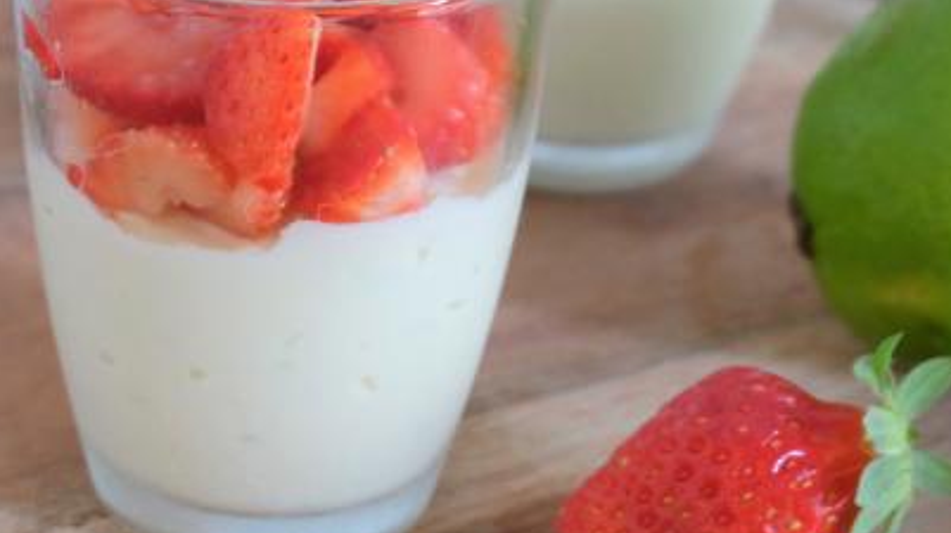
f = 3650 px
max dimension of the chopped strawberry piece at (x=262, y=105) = 2.4 cm
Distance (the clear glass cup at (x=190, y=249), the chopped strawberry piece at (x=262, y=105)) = 2.3 cm
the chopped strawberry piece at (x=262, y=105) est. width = 1.1 cm
